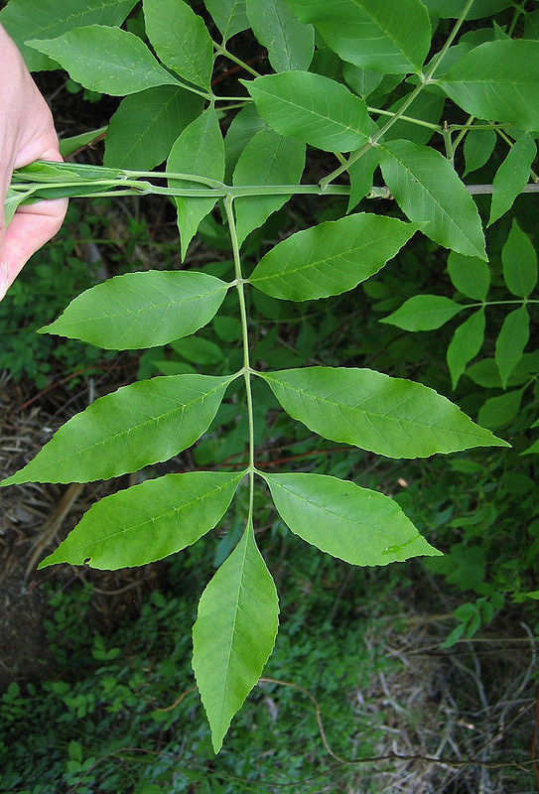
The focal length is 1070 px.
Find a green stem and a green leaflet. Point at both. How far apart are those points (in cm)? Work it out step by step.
Green stem: pixel (244, 339), depth ≈ 44.7 cm
Green leaflet: pixel (375, 412), depth ≈ 41.4 cm
Difference across the image ≈ 5.9 cm
Depth difference = 44.7 - 41.4 = 3.3 cm
Distance = sqrt(difference across the image^2 + depth difference^2) = sqrt(5.9^2 + 3.3^2) = 6.8 cm
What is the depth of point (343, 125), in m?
0.40
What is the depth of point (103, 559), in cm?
39.7
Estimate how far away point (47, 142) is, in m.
0.43
